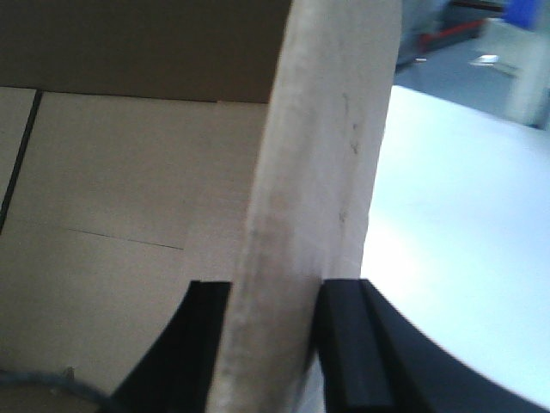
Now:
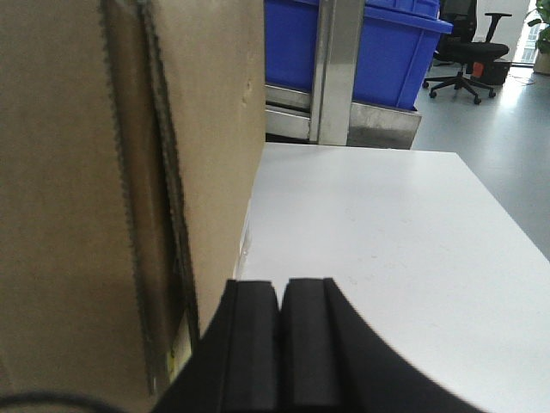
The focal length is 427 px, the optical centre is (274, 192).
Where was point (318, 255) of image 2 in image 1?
[463, 288]
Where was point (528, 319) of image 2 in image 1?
out of view
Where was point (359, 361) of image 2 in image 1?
on the gripper
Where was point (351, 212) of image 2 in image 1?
[496, 244]
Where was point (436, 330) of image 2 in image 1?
out of view
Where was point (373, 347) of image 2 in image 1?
on the gripper
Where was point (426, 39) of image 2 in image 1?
out of view
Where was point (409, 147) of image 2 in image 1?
out of view
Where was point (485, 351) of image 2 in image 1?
out of view
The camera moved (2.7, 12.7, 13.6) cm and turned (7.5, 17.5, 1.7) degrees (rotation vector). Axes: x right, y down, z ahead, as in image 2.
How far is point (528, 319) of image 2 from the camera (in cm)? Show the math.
Same point in image 1: out of view, so can't triangulate
Estimated depth ≈ 37.8 cm
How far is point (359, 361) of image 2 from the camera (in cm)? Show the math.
Same point in image 1: it moves with the camera, so can't triangulate
Estimated depth ≈ 7.3 cm
